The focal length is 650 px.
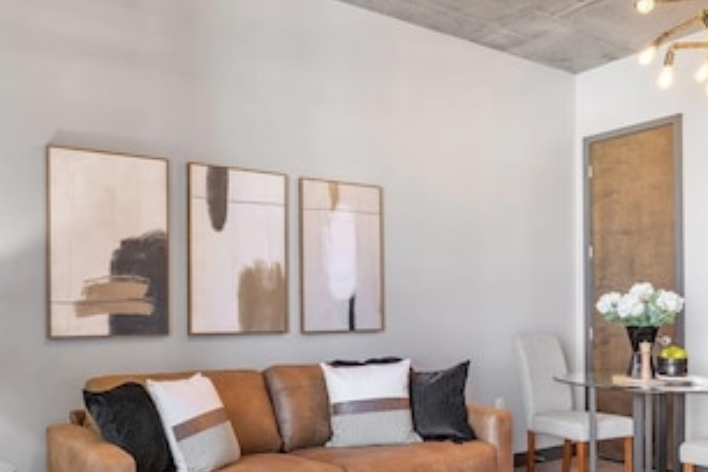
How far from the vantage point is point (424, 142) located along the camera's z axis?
4851 millimetres

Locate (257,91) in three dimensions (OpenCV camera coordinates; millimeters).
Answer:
(-599, -841, 3992)

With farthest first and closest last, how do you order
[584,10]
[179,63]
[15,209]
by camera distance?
[584,10]
[179,63]
[15,209]

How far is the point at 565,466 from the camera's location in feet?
15.4

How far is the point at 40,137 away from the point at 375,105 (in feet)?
7.42

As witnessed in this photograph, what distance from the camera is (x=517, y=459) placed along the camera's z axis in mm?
5028

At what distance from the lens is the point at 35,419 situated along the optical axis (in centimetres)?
289

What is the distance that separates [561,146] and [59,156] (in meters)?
4.10

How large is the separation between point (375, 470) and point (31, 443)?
5.43ft

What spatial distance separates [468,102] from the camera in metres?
5.17

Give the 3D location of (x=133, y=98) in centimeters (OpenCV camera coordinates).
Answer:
(-119, -72, 346)

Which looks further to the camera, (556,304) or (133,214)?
(556,304)

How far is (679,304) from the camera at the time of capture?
4221mm

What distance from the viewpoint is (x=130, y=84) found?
3463 millimetres

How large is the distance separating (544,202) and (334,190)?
6.94 feet

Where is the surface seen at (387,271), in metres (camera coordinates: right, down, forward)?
(0.20, 0.27, 4.51)

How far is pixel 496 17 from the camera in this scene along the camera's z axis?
4833 millimetres

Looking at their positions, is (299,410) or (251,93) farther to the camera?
(251,93)

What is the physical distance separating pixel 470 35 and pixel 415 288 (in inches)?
74.6

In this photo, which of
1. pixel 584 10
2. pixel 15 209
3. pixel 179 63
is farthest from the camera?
pixel 584 10

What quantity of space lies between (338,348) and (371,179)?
45.7 inches

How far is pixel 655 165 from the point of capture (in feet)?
17.7

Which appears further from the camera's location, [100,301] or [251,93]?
[251,93]
